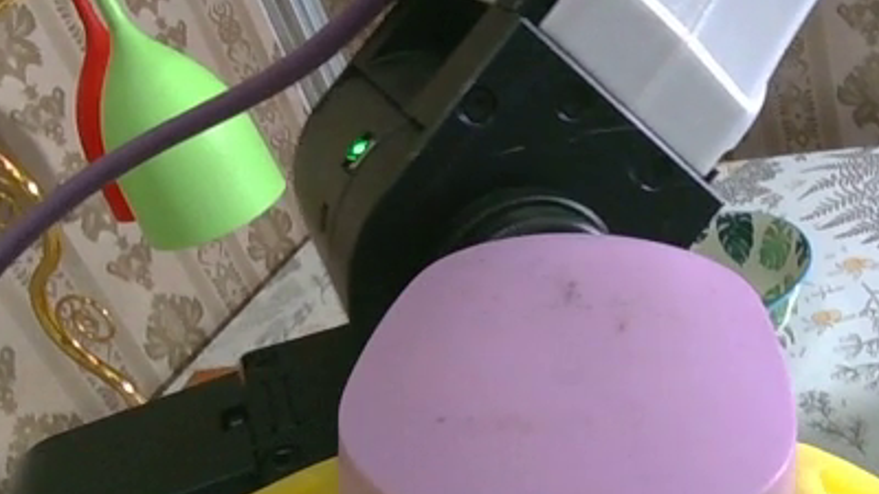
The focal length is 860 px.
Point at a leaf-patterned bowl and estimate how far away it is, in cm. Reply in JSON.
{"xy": [765, 249], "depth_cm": 55.3}
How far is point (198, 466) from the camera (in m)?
0.161
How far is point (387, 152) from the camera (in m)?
0.149
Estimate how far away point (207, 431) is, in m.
0.171
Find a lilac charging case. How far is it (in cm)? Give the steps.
Pixel: (572, 429)
Opposite edges: (341, 475), (792, 475)
Apparent size = 792 - 341 = 451 px
Physical size ≈ 3.5 cm
Depth = focal length × physical size / apparent size = 860 × 3.5 / 451 = 6.7 cm
